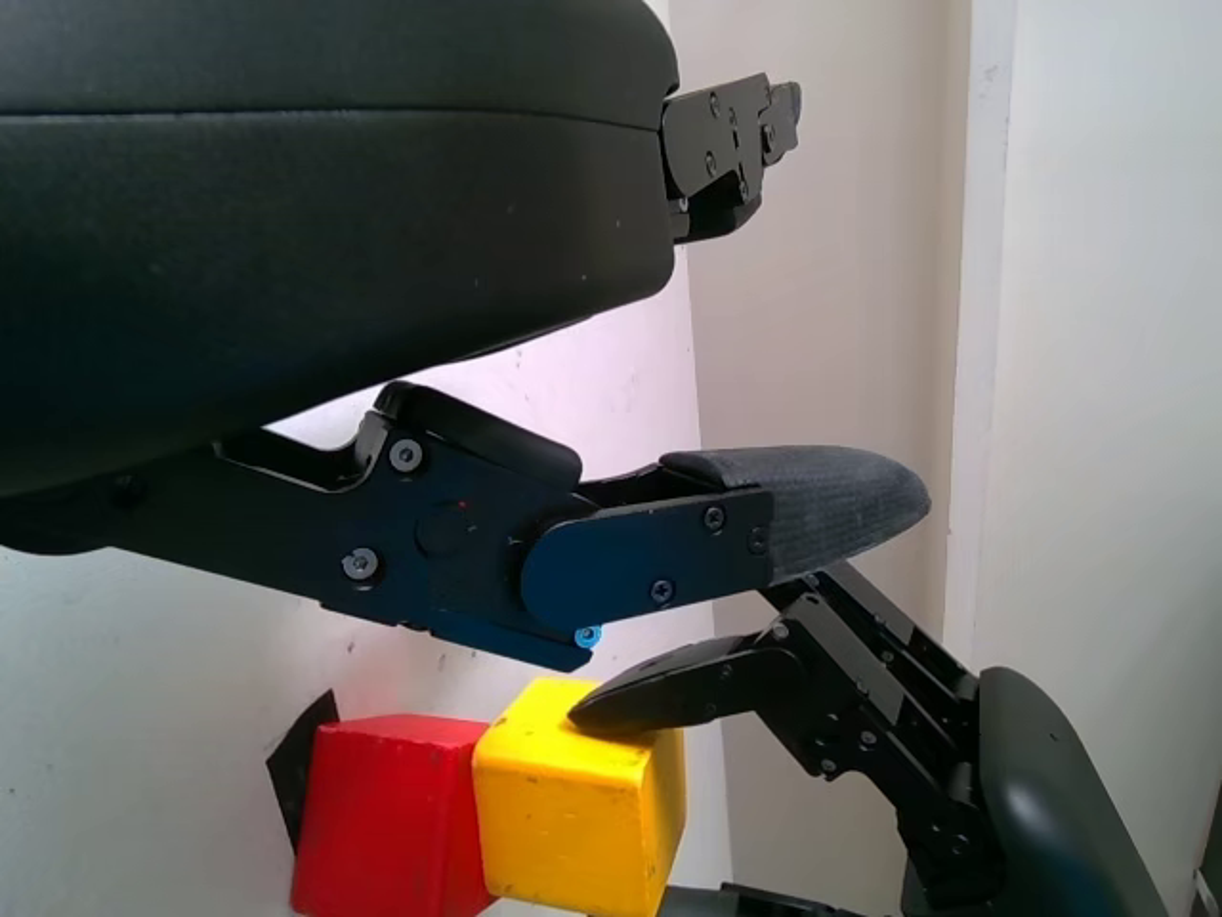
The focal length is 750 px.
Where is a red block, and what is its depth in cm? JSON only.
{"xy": [388, 849], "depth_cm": 18.8}
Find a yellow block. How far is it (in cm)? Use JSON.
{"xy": [583, 812], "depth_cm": 18.1}
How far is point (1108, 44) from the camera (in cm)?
55.8
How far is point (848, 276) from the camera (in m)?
0.535
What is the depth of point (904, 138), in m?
0.501
